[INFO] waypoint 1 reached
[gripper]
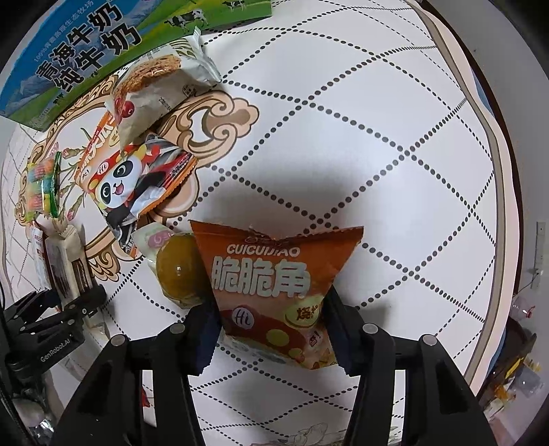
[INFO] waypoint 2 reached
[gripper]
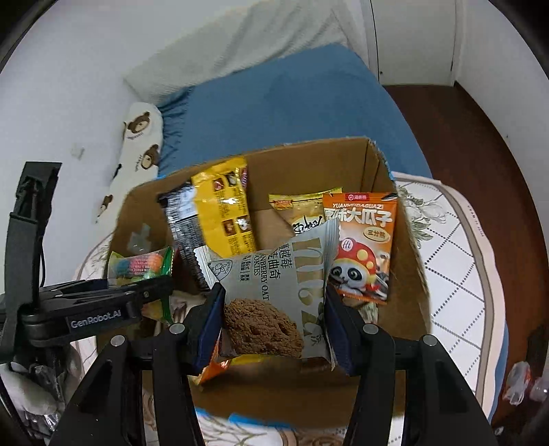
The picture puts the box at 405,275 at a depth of 14.8 centimetres.
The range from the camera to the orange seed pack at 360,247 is 18.5 centimetres.
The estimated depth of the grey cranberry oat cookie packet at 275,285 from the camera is 10.8 centimetres.
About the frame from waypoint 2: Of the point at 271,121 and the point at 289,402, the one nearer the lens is the point at 289,402.
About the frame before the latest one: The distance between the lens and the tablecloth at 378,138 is 9.7 centimetres.
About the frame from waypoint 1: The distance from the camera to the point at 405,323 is 10.4 centimetres.
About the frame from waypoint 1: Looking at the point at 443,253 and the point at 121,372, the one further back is the point at 443,253.
